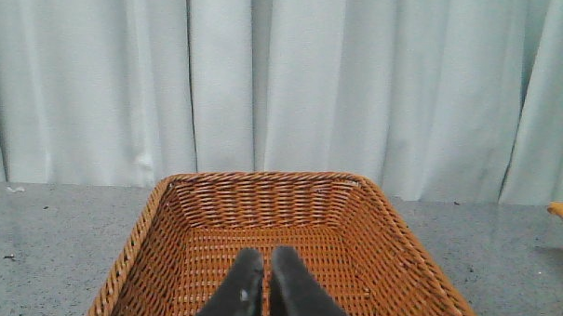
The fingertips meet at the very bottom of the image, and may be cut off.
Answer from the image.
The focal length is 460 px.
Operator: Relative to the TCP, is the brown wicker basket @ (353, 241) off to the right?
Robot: yes
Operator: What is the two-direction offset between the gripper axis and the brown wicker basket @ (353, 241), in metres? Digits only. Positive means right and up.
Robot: [0.095, -0.163]
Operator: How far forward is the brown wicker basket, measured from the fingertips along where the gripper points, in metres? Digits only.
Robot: 0.323
